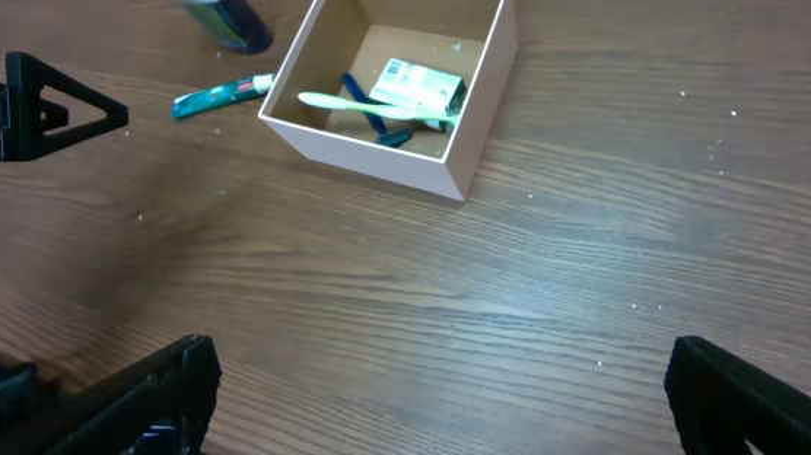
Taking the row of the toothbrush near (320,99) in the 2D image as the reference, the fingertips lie below it.
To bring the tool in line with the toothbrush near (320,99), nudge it left.
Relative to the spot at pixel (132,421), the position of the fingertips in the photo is higher.
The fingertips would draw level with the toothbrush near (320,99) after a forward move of 39.5 cm.
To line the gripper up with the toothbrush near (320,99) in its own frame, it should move 11.8 cm to the left and 4.3 cm down.
